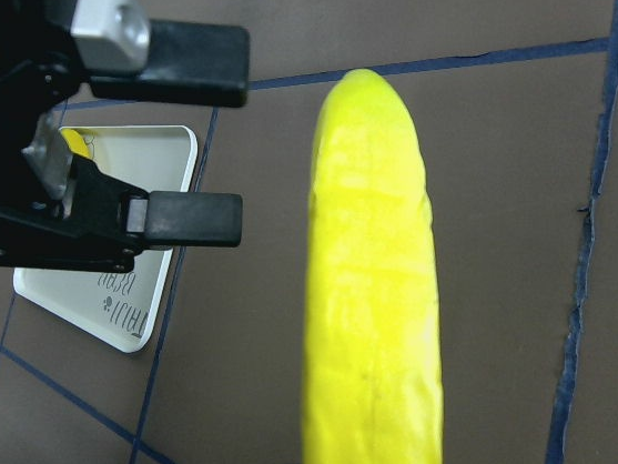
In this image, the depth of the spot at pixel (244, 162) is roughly 21.1 in.
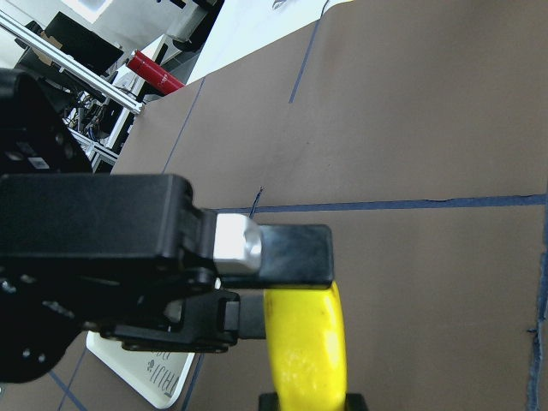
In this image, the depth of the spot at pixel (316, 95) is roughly 25.5 in.
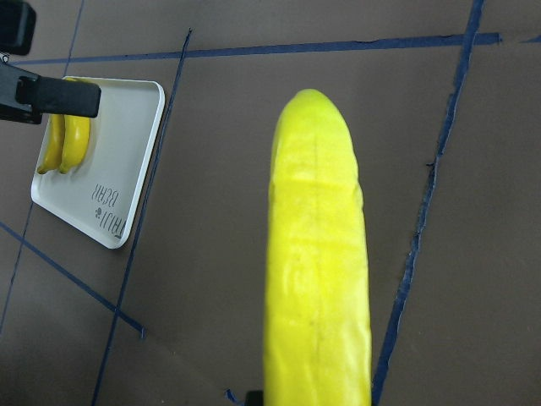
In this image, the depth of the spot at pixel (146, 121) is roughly 24.3 in.
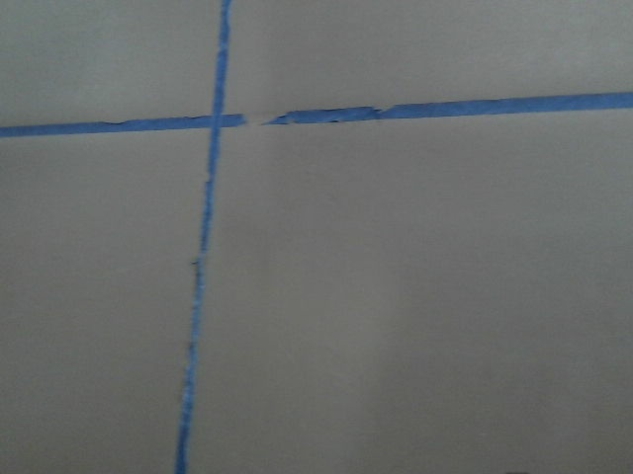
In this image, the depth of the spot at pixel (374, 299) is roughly 12.2 in.
